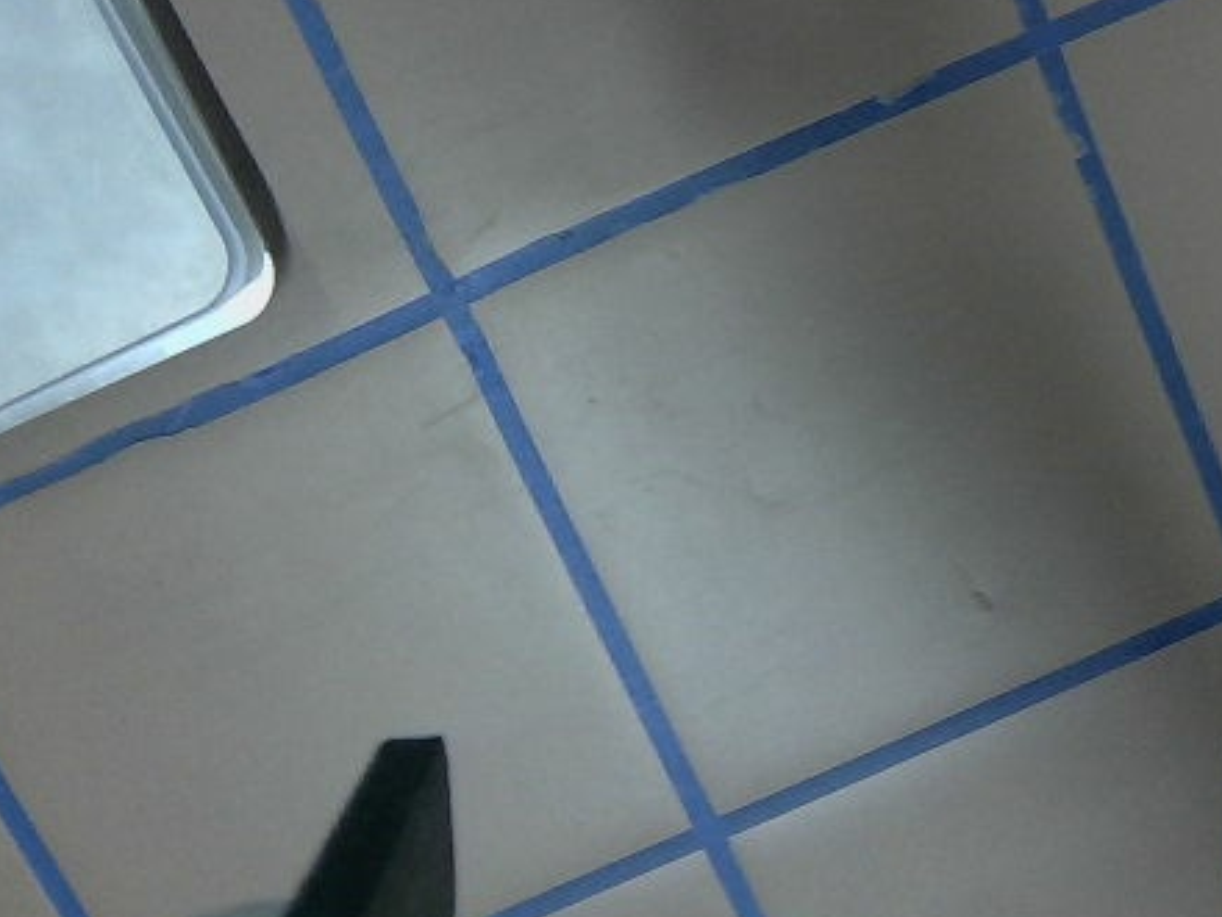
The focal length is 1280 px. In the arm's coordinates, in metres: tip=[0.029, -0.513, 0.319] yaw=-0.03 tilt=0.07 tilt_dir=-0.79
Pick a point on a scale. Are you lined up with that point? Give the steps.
Scale: at (48, 234)
Where the gripper would land: (720, 318)
Offset right in the picture ≈ -0.227 m
Offset up in the picture ≈ 0.037 m
Picture right, in the arm's axes = (cos(yaw), sin(yaw)) = (cos(-0.03), sin(-0.03)) = (1.000, -0.030)
Picture up, in the arm's axes = (-sin(yaw), cos(yaw)) = (0.030, 1.000)
Move = offset right * picture right + offset up * picture up = -0.227 * (1.000, -0.030) + 0.037 * (0.030, 1.000) = (-0.226, 0.044) m
Target = tip + move = (0.029, -0.513) + (-0.226, 0.044) = (-0.197, -0.469) m
Length of the move = sqrt((-0.226)^2 + 0.044^2) = 0.230 m
Lined up (within 0.02 m)? 0.230 >= 0.02, so no
